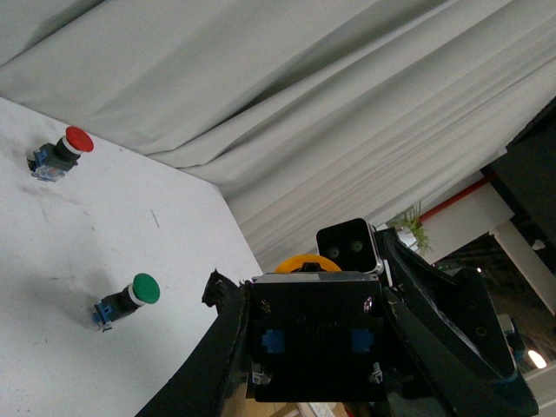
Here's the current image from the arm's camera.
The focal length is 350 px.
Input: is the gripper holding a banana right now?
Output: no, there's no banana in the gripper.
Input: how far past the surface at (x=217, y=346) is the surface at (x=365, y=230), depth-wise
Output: by 12.7cm
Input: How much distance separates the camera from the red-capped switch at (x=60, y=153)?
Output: About 43.0cm.
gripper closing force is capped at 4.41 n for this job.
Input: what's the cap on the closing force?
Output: 4.41 n
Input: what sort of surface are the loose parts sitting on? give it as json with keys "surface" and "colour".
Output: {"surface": "flat tabletop", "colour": "white"}
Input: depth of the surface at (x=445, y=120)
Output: Close to 129.3cm.
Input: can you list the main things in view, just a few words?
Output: red push button, green push button, white table, pale curtain, black gripper, plant
